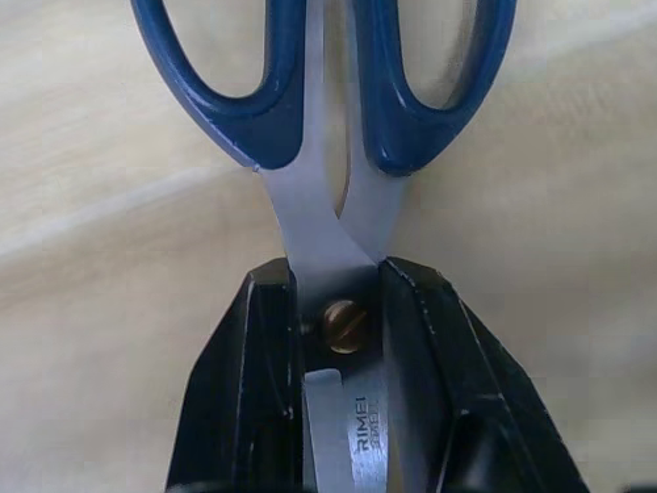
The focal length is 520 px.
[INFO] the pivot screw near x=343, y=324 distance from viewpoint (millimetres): 96
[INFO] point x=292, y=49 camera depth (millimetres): 94
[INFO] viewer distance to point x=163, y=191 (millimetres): 120
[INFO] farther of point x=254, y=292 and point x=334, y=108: point x=334, y=108
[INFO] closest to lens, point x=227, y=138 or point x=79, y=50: point x=227, y=138
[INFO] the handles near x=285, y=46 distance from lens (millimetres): 94
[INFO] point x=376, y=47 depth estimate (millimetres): 96
